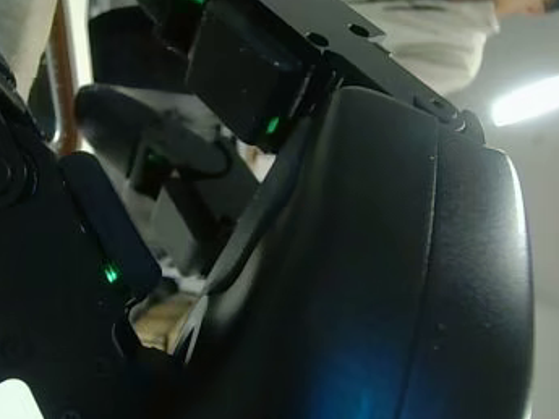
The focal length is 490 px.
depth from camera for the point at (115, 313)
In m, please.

Somewhere near 0.07 m.

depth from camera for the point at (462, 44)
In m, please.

Somewhere near 1.12 m.

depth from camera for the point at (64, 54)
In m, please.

Somewhere near 0.17 m.

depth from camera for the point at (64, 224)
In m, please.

Somewhere near 0.07 m.

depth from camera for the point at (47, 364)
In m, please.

Somewhere near 0.06 m.

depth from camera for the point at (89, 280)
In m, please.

Somewhere near 0.07 m.

